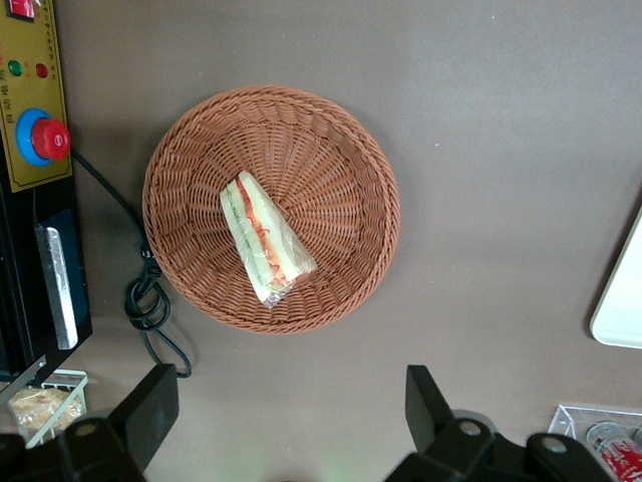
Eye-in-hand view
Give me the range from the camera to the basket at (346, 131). about 41.7 cm
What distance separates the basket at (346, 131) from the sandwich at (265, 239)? about 14.5 cm
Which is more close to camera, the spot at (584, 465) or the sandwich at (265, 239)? the spot at (584, 465)
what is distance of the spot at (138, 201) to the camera about 49.9 cm
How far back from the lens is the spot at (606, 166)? about 47.0 cm
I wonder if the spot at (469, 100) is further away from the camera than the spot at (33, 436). no
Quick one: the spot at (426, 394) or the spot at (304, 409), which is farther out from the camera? the spot at (304, 409)
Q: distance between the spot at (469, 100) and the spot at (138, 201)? about 42.5 cm
